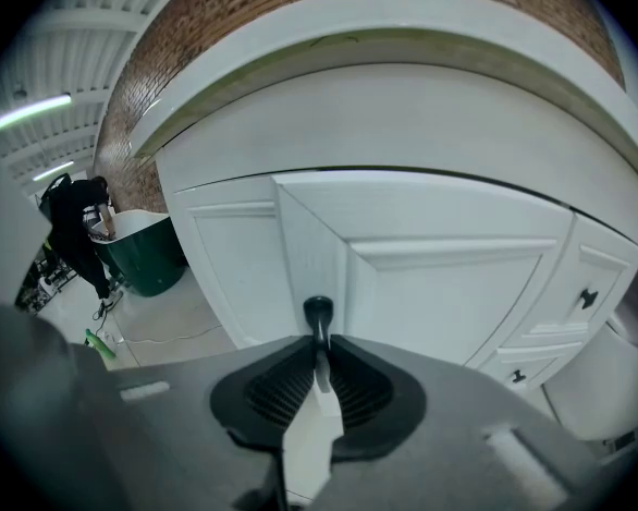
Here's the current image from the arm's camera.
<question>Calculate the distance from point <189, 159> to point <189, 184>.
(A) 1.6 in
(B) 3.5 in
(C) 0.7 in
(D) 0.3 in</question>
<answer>A</answer>
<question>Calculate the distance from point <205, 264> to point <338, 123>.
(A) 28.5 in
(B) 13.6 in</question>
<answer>B</answer>
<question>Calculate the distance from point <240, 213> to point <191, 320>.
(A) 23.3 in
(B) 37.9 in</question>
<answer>B</answer>
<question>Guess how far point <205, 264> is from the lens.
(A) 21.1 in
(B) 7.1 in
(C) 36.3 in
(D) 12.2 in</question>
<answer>D</answer>
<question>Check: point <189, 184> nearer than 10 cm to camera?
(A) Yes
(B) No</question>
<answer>B</answer>
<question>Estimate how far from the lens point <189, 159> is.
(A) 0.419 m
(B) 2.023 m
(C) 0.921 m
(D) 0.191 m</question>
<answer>D</answer>
